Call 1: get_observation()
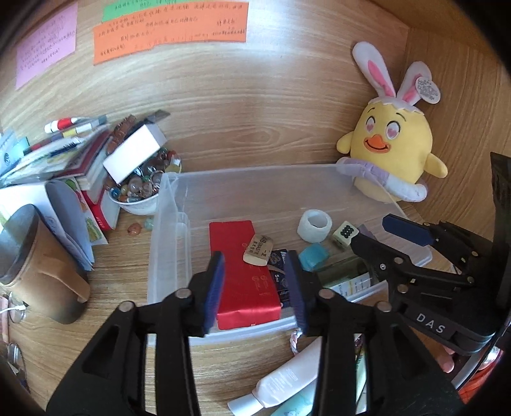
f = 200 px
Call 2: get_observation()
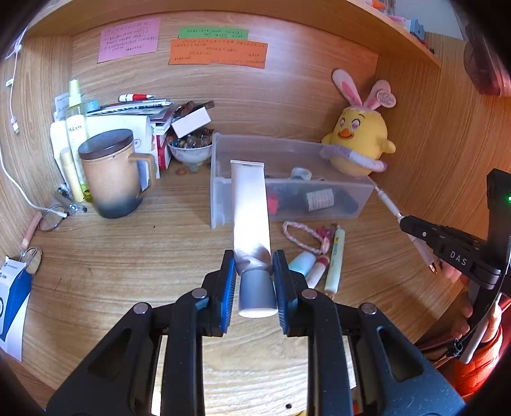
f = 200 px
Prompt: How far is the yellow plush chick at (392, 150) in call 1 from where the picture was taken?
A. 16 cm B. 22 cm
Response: B

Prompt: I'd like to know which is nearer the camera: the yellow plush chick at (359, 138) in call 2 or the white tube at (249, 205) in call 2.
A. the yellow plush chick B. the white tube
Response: B

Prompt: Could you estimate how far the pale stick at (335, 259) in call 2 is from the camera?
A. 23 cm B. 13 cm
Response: A

